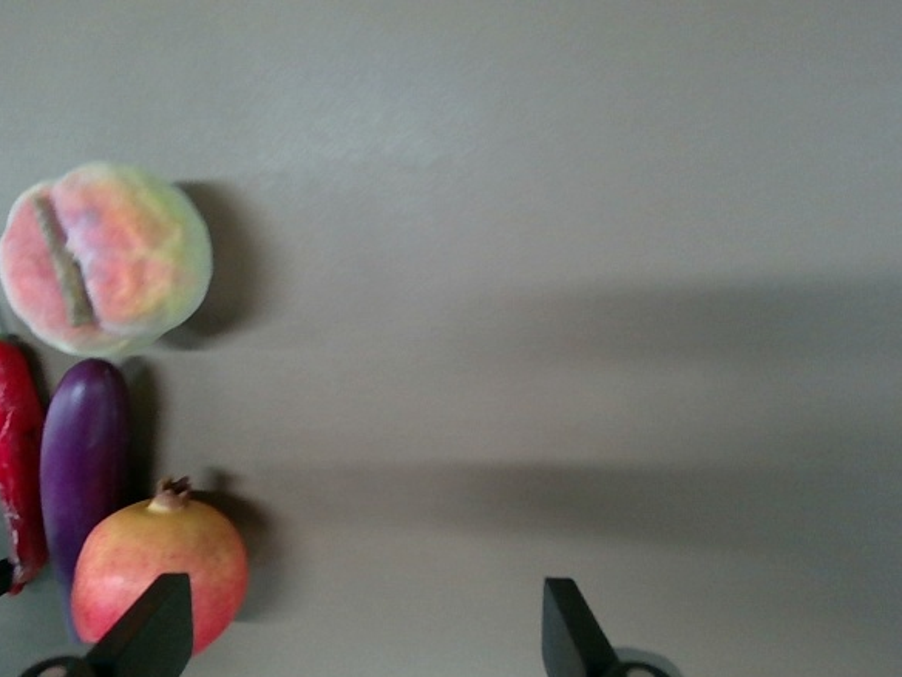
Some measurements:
### Hit the pomegranate at pixel <172, 532> sideways toward the farthest side edge of the frame. Which way is that, right or left?
Right

### Between the pomegranate at pixel <172, 532> and the image centre, which has the smaller pixel x-coordinate, the object or the centre?
The object

### To close the horizontal gap between the purple eggplant at pixel <87, 425> and the gripper by moving only the purple eggplant at pixel <87, 425>, should it be shifted right or left?
Right

